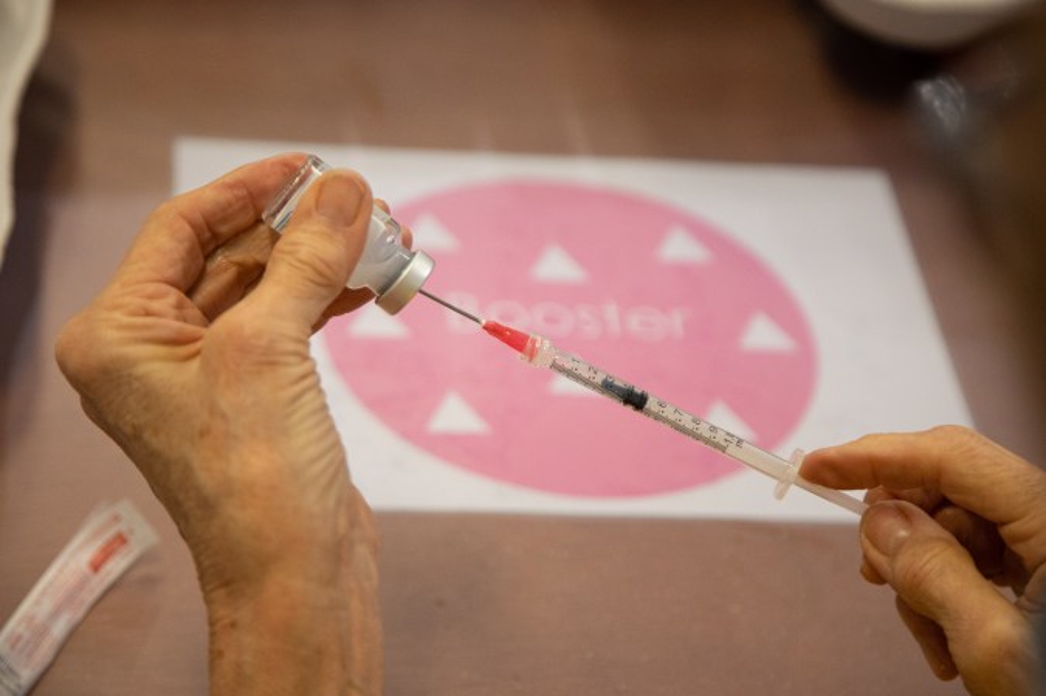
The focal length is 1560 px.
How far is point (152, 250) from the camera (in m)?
0.408
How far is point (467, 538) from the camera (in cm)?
48.8
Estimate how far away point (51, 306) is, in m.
0.529
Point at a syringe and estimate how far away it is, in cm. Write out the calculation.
Position in the image: (657, 408)
Edges: (419, 290), (862, 510)
Size in pixels = sqrt((862 - 419)^2 + (510 - 290)^2) = 495 px
Actual size ≈ 13.8 cm
Depth = focal length * actual size / size in pixels = 1560 * 13.8 / 495 = 43.5 cm
